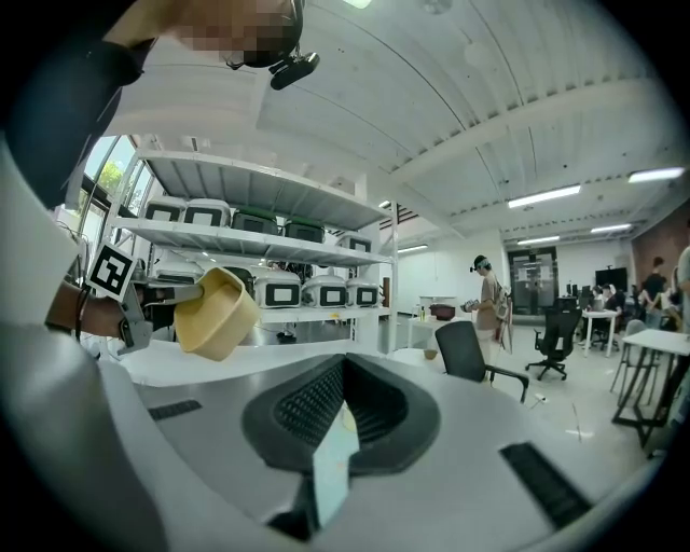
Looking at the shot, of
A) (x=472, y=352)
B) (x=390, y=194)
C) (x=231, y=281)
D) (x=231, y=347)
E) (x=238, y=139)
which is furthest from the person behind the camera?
(x=390, y=194)

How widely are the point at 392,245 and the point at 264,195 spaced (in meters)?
1.110

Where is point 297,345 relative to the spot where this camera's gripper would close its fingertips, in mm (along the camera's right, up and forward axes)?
(-430, -611, 1283)

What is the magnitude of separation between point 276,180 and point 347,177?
50.71 inches

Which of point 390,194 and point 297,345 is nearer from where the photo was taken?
point 297,345

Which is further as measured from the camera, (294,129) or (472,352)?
(294,129)

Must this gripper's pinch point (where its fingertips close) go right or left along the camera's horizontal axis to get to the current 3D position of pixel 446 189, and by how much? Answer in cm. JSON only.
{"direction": "right", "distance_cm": 173.1}

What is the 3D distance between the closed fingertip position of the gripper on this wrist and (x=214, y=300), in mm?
278

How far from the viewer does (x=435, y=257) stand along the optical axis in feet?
14.530

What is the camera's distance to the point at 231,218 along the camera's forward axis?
879 millimetres

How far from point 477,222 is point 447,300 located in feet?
6.732

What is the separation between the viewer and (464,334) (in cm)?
86.7

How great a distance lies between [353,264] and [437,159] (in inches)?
63.08

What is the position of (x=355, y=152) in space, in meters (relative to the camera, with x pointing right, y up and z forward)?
(0.135, 1.535, 1.778)

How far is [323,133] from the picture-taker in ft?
4.840

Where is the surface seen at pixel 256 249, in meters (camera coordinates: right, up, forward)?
(-0.642, 0.173, 1.086)

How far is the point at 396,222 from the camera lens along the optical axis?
136.4 cm

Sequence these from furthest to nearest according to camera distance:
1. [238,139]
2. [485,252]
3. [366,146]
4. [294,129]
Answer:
[485,252], [366,146], [294,129], [238,139]

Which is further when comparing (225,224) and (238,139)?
(238,139)

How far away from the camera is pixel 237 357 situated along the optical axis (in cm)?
97.3

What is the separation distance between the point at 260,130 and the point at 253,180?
0.920 meters

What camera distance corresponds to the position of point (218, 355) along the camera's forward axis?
158 mm

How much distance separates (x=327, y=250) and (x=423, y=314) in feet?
5.735

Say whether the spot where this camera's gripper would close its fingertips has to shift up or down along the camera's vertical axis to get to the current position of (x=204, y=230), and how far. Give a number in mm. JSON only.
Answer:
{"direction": "up", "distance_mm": 264}

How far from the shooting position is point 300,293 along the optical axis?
1.103m

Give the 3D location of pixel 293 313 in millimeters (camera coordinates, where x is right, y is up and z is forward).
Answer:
(-285, -223, 875)

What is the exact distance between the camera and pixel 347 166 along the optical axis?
5.750 feet
